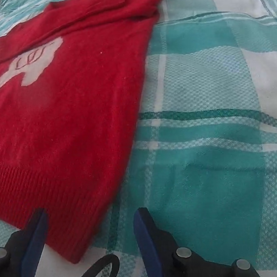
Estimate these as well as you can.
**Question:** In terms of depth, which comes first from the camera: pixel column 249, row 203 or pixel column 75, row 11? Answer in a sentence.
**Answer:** It's pixel column 249, row 203.

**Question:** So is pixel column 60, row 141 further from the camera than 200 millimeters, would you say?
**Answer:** no

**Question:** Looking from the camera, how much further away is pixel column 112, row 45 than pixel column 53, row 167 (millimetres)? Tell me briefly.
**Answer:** Something like 66 millimeters.

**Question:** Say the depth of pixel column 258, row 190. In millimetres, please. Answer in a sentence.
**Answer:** It's about 105 millimeters away.

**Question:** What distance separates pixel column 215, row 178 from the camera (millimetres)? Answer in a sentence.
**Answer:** It's about 115 millimeters away.

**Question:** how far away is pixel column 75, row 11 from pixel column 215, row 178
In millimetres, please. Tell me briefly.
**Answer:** Best guess: 343 millimeters.

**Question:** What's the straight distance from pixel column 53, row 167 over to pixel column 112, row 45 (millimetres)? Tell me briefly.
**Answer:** Roughly 143 millimeters in a straight line.

